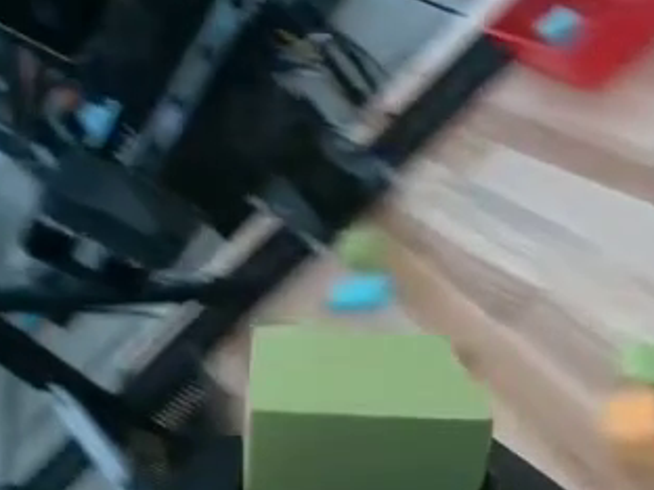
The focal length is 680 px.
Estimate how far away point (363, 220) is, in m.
0.746
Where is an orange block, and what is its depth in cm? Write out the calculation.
Location: (638, 415)
Opposite edges: (640, 388), (640, 465)
Span in the image = 465 - 388 = 77 px
Real span ≈ 4.3 cm
Depth = focal length × real span / span in the image = 680 × 4.3 / 77 = 38.0 cm
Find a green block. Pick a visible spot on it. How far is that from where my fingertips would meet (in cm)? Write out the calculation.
Where the fingertips would meet: at (325, 462), depth ≈ 10.9 cm
Green block: at (367, 430), depth ≈ 8.0 cm
Ahead = object depth - fingertip depth = 8.0 - 10.9 = -2.9 cm
Right of the fingertips ≈ 0.2 cm
Down from the fingertips ≈ -0.9 cm
Total distance = √(ahead² + right² + down²) = √((-2.9)² + 0.2² + (-0.9)²) = 3.0 cm
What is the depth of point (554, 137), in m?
0.608
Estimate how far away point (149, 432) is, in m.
0.735
